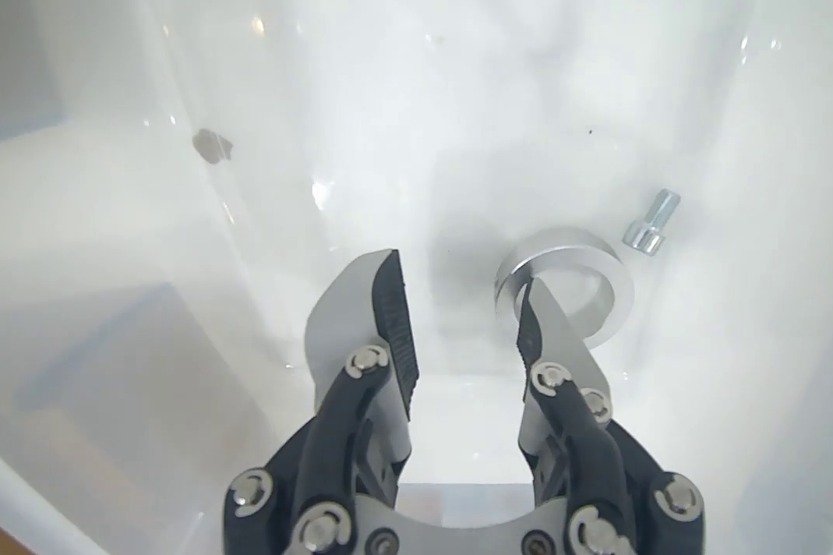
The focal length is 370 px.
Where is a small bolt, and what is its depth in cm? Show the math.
Location: (650, 221)
Opposite edges: (637, 250), (667, 189)
Apparent size = sqrt((667 - 637)^2 + (250 - 189)^2) = 68 px
Real size ≈ 2.3 cm
Distance from the camera = focal length * real size / apparent size = 370 * 2.3 / 68 = 12.5 cm
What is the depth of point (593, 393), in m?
0.089
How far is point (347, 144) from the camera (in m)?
0.125
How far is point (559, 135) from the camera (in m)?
0.121
